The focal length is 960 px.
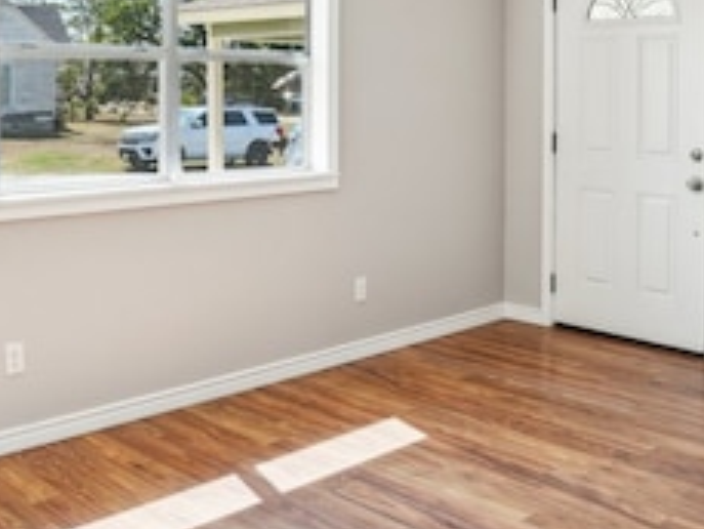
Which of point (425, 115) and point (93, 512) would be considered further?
point (425, 115)

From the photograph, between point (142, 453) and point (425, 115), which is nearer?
point (142, 453)

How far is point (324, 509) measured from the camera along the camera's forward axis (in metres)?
3.25

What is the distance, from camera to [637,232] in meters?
5.05

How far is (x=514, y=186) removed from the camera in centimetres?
555

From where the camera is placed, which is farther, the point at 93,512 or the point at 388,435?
the point at 388,435

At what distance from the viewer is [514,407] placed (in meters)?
4.20

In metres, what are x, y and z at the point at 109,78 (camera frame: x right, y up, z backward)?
(-1.00, 0.77, -3.89)

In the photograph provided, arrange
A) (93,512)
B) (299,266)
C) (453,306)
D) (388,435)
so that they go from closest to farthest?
(93,512) < (388,435) < (299,266) < (453,306)

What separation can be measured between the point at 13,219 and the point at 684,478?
8.39 feet

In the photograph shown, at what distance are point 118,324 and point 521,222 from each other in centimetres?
255

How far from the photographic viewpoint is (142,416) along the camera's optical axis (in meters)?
4.07

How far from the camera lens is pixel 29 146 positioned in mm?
3693

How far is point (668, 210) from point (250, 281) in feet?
7.12

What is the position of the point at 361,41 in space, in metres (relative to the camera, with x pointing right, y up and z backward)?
(0.05, 1.12, -4.67)

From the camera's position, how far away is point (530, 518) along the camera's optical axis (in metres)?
3.18

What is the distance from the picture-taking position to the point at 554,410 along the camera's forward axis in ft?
13.6

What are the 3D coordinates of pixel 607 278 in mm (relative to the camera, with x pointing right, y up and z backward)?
(1379, -54, -5228)

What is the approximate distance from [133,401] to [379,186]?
164 cm

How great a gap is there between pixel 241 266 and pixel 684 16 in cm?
253

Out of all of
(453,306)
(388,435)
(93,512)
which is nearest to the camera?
(93,512)

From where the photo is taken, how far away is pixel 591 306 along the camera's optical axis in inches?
210

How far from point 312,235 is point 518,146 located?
5.05 ft
